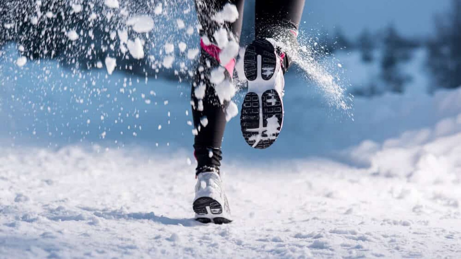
Depth estimate for the flying snow clump at <141, 23>, please.
(A) 3.6 metres (B) 1.7 metres
(B) 1.7 metres
check: width of the white running shoe at <262, 95> < 0.1 metres?
(A) Yes (B) No
(A) Yes
